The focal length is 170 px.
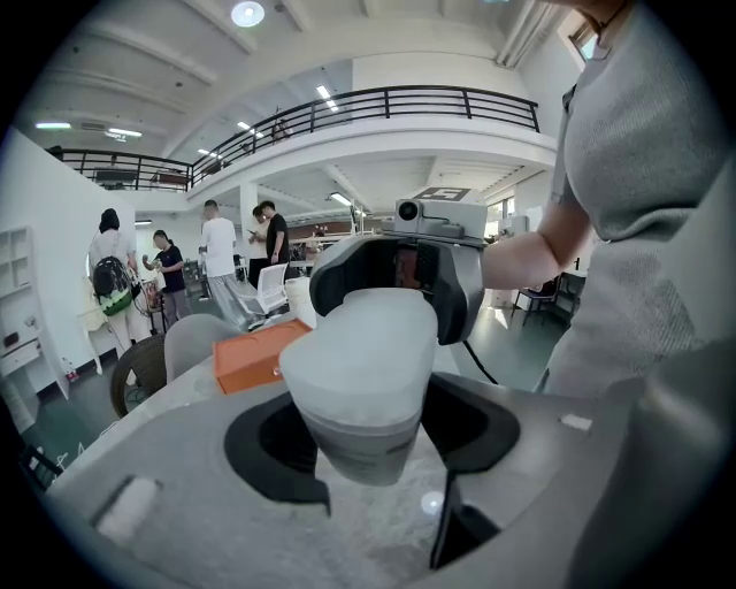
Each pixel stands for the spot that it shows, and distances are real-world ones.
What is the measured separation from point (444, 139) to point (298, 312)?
279.2cm

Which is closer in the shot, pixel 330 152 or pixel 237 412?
pixel 237 412

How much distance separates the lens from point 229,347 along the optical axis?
337 millimetres

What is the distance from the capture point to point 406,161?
2800mm

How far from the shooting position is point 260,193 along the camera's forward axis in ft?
11.27

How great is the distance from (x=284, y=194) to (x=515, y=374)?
5.76 metres

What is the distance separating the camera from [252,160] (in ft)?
7.46

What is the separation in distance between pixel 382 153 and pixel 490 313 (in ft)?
9.43

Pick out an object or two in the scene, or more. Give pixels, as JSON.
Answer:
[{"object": "cotton swab container", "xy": [363, 397]}]

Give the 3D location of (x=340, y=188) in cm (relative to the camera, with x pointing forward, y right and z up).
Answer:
(424.4, -79.3, 269.4)

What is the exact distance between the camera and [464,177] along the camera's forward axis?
3343 millimetres

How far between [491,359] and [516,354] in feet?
1.03

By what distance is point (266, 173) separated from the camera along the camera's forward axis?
237.5cm

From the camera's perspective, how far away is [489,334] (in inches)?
69.67

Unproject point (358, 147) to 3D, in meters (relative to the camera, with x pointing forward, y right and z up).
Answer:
(2.066, -0.175, 2.001)

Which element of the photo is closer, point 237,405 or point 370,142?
point 237,405

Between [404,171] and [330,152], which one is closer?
[330,152]

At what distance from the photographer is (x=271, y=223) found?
226.0 centimetres
